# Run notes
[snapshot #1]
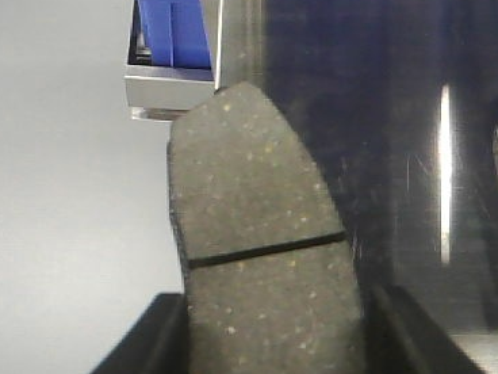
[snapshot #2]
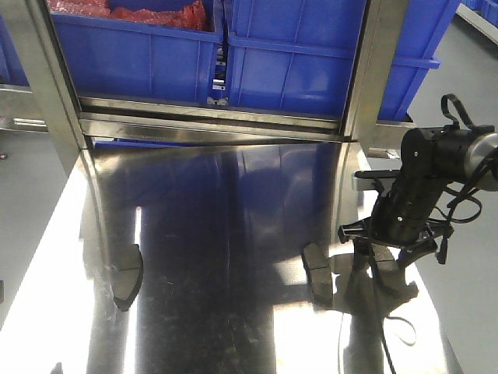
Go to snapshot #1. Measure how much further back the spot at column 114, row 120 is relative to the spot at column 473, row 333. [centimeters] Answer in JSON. {"answer_cm": 94.7}
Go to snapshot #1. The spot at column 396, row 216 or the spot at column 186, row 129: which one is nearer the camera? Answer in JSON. {"answer": "spot at column 186, row 129"}
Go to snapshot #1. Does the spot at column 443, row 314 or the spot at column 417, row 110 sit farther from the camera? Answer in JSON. {"answer": "spot at column 417, row 110"}
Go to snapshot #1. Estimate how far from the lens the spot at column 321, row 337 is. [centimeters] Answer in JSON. {"answer_cm": 11.2}
